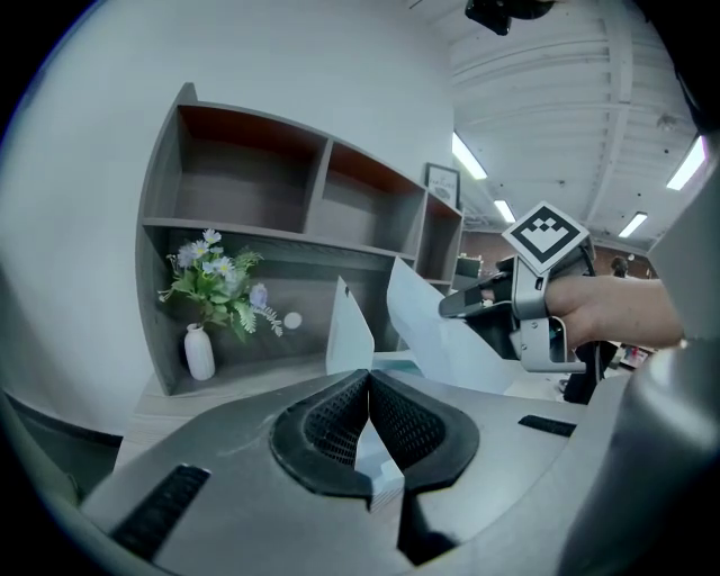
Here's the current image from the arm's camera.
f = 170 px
Operator: How far is the spot at (248, 241) from where the picture was taken?
A. 33.1 cm
B. 60.5 cm
Robot: A
Operator: Do you think the spot at (345, 234) or the spot at (437, 307) is closer to the camera?
A. the spot at (437, 307)
B. the spot at (345, 234)
Robot: A
Operator: How much greater is the camera distance to the spot at (329, 224) than to the spot at (267, 142)?
A. 140.8 cm
B. 70.0 cm
C. 34.8 cm
D. 17.3 cm
Robot: D
Operator: what depth is the spot at (457, 251) at
A. 62.6 cm
B. 118.3 cm
Robot: A
